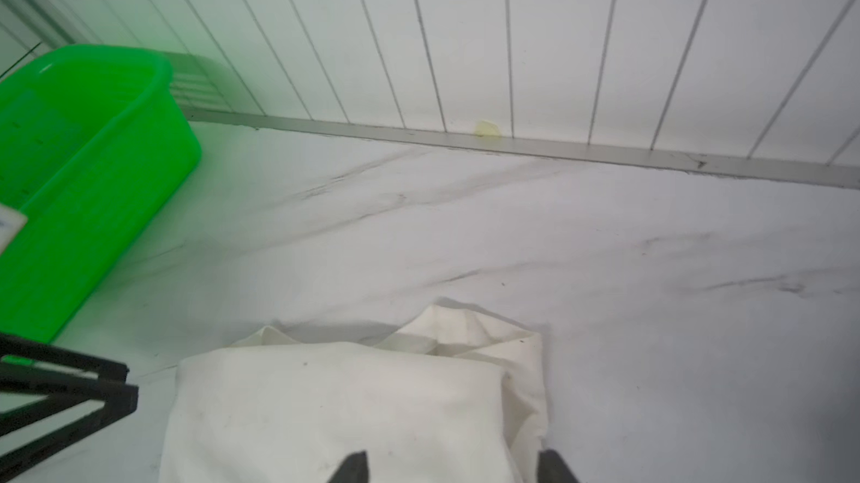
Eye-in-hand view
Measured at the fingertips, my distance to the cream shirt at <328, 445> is 0.208m.
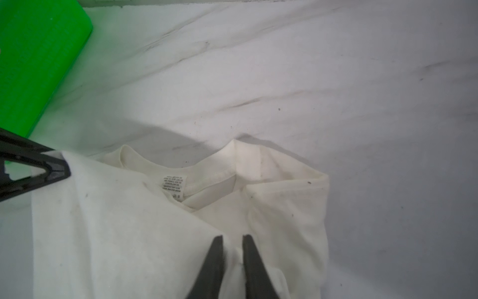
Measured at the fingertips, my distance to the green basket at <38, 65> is 0.404m.
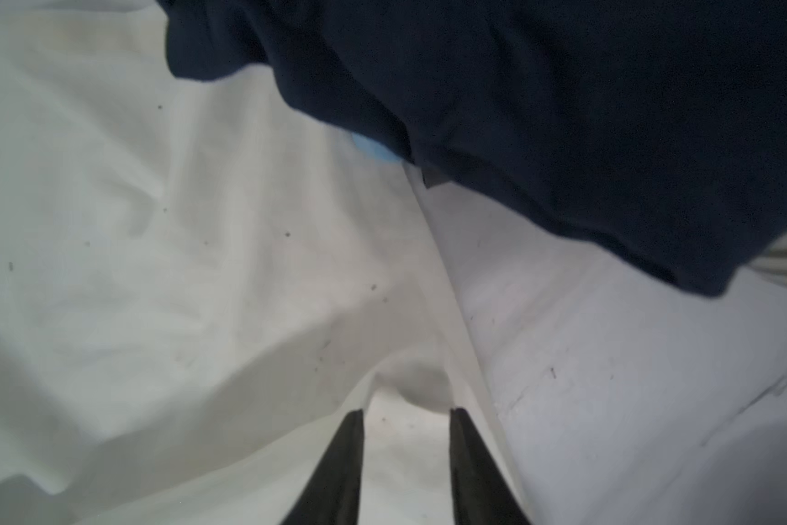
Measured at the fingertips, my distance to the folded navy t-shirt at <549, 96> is 0.100m.
